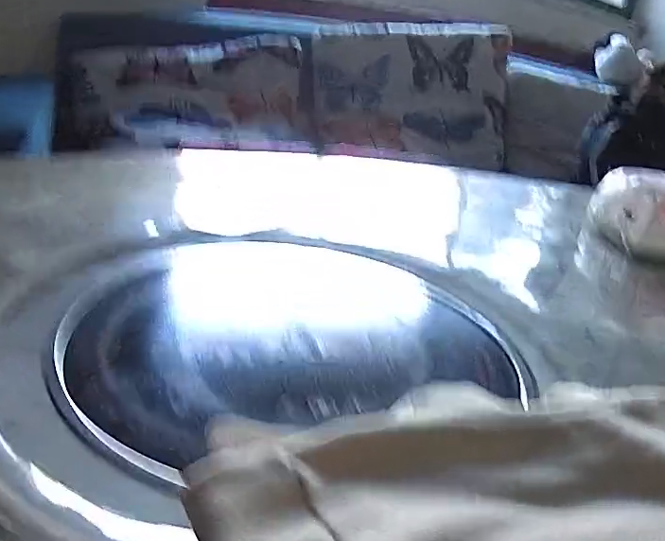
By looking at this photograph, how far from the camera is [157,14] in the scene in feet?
6.156

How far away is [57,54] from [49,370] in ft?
5.676

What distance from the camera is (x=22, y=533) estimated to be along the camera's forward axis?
0.671 feet

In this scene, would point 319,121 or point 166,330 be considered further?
point 319,121

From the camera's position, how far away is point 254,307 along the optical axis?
1.246ft

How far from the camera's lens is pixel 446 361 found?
13.92 inches

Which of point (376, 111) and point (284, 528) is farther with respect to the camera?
point (376, 111)

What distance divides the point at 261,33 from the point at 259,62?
131 millimetres

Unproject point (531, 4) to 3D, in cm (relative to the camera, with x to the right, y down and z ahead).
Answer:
(83.0, -123.4, 291.5)

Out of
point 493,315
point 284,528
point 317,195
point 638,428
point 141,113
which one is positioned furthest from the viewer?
point 141,113

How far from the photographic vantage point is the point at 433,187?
2.125 ft

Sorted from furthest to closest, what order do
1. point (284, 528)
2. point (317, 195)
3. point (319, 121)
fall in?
point (319, 121) > point (317, 195) > point (284, 528)

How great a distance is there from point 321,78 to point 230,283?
1.620 m

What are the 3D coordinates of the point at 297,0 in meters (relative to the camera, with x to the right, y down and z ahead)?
(-0.140, -0.950, 2.325)

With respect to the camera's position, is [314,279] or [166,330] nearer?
[166,330]

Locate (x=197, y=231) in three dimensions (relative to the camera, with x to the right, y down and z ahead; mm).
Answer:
(-90, -28, 467)

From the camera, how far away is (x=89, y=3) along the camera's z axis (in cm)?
183.0

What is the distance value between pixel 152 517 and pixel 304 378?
0.114 meters

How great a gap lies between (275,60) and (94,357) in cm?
168.0

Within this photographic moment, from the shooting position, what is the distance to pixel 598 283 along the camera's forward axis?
0.496m

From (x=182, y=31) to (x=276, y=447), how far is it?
5.999 feet

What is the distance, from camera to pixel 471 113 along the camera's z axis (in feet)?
6.769

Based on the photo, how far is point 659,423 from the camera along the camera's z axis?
278mm
